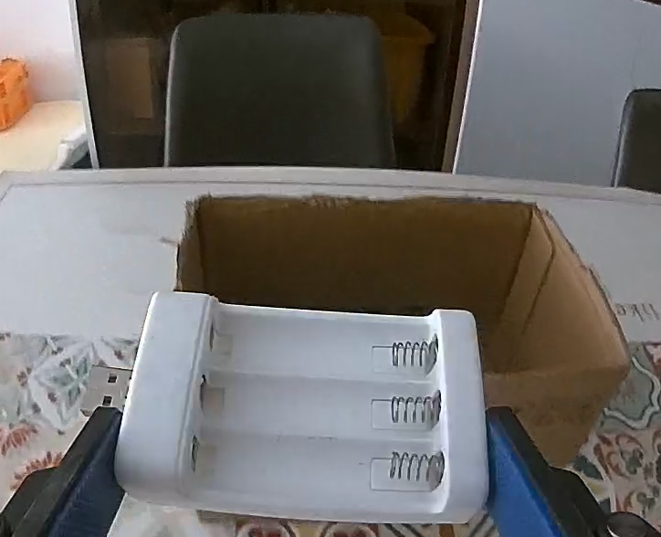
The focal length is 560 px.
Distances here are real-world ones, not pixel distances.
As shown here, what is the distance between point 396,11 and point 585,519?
126.1cm

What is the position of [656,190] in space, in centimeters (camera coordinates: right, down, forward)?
(48.4, -11.5, 72.6)

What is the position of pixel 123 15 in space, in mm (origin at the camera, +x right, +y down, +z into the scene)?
(-454, -564, 1098)

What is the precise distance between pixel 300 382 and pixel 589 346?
0.239 metres

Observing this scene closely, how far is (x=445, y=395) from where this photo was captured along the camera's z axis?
0.370 ft

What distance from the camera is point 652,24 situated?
3.161ft

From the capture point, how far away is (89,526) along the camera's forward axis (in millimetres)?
83

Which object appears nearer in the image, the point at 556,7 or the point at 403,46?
the point at 556,7

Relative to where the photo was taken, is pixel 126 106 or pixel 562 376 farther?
pixel 126 106

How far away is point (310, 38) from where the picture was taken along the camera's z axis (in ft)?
2.961

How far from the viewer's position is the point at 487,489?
0.101 meters

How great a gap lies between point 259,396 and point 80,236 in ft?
1.684

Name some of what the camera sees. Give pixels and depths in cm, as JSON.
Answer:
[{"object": "white battery charger", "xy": [308, 412], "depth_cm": 11.3}, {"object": "long white tabletop", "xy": [89, 216], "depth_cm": 58.7}]

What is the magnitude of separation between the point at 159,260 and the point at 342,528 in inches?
12.55

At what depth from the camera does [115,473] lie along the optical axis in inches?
3.81

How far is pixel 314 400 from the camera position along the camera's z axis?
0.377ft

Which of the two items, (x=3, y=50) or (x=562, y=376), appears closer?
(x=562, y=376)

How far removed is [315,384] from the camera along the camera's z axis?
0.117 m
